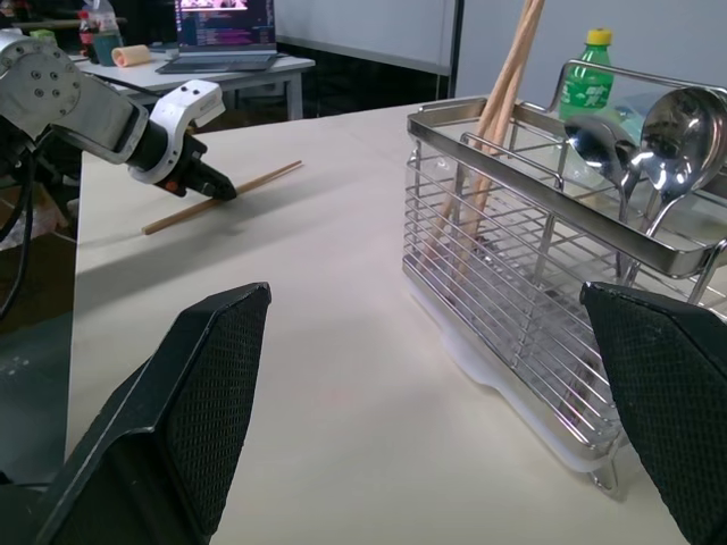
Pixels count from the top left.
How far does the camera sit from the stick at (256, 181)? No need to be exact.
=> 57 cm
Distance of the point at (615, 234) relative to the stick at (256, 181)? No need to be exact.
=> 47 cm
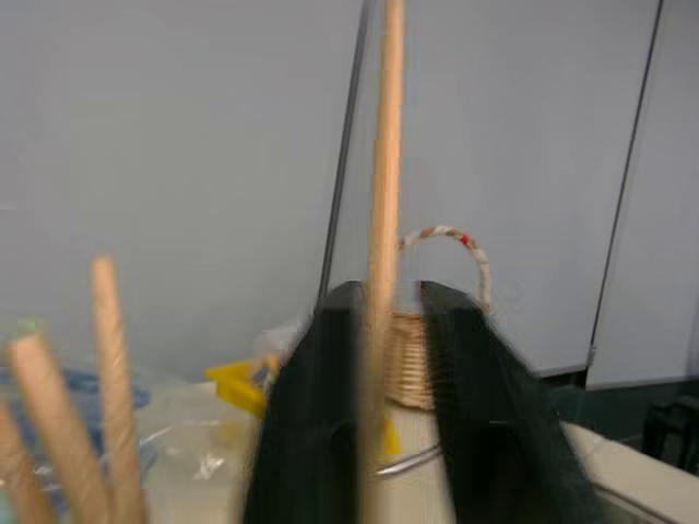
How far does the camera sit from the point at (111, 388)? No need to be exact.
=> 11 cm
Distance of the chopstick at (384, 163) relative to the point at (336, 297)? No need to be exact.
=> 4 cm
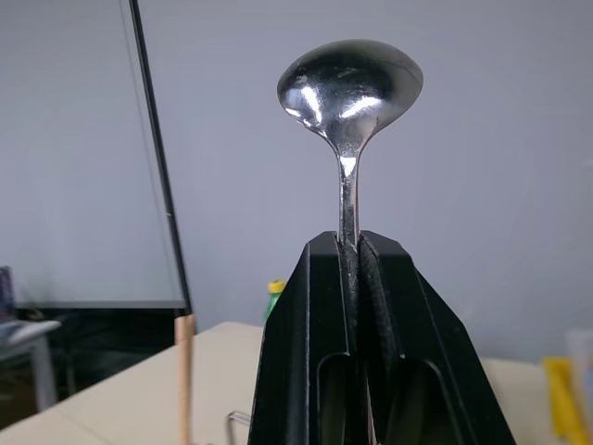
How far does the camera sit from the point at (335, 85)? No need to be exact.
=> 11 cm
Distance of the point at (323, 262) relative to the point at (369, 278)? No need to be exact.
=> 1 cm
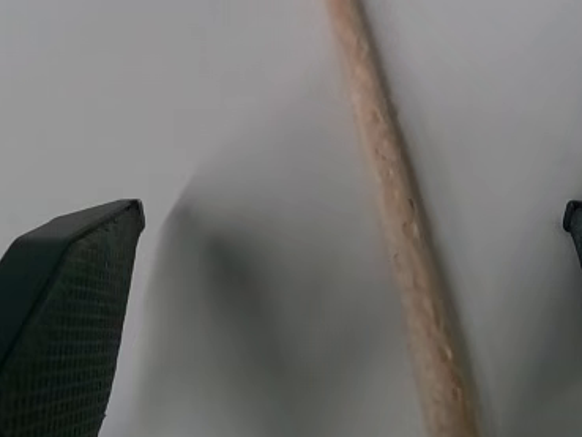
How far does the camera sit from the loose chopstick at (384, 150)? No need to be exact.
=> 10 cm
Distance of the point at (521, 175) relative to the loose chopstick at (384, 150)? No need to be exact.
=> 2 cm
